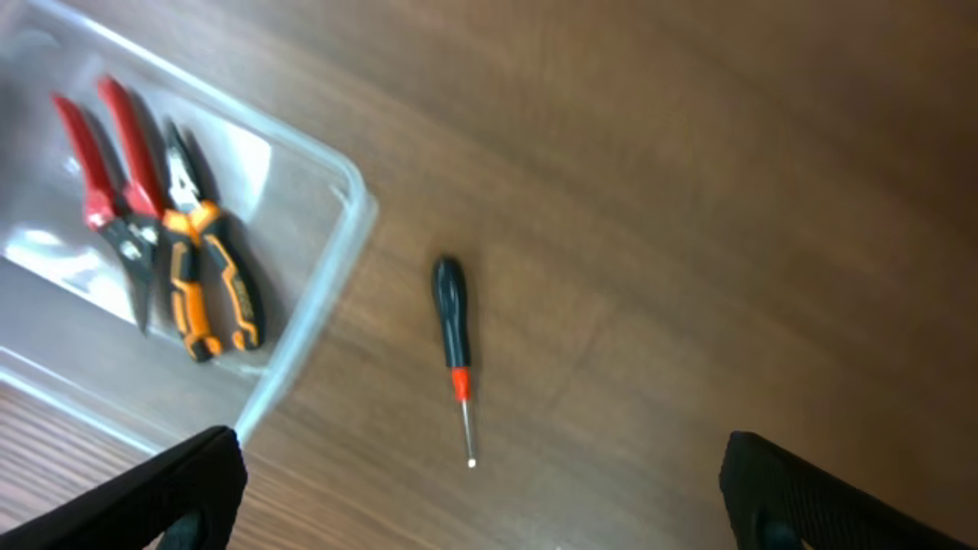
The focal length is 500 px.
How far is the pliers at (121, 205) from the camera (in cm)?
33.1
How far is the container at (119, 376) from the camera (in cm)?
35.6
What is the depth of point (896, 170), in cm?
34.7
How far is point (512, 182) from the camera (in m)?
0.346
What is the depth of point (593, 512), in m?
0.359
